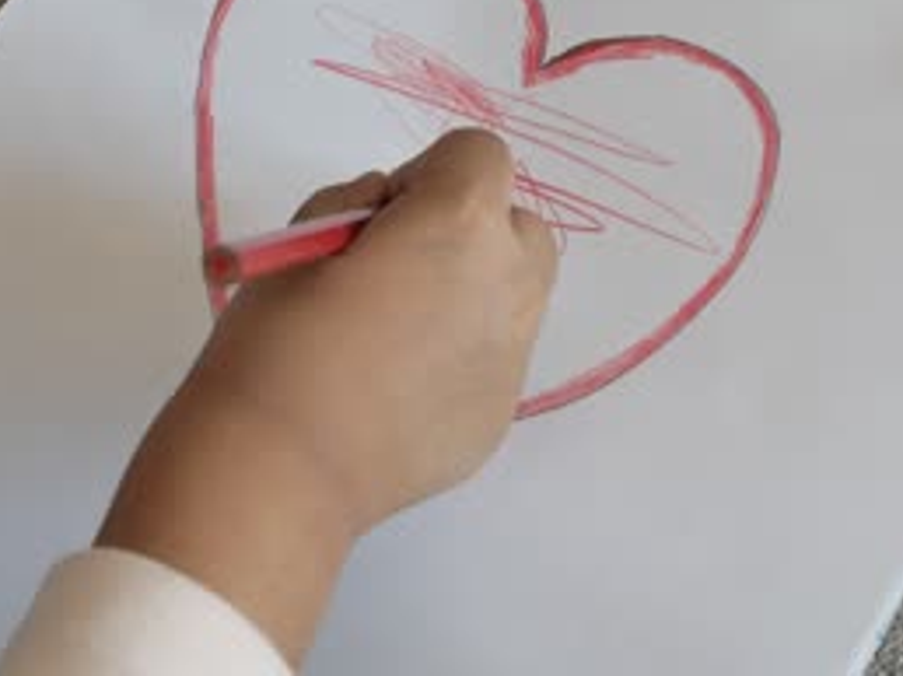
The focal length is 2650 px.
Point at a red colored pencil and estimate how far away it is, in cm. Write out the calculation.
Position in the image: (285, 246)
Edges: (204, 271), (376, 211)
Span in pixels = sqrt((376 - 204)^2 + (271 - 211)^2) = 182 px
True span ≈ 3.6 cm
Distance from the camera = focal length * true span / span in pixels = 2650 * 3.6 / 182 = 52.4 cm
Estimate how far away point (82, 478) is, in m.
0.591
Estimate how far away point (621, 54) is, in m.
0.613
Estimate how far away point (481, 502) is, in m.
0.575
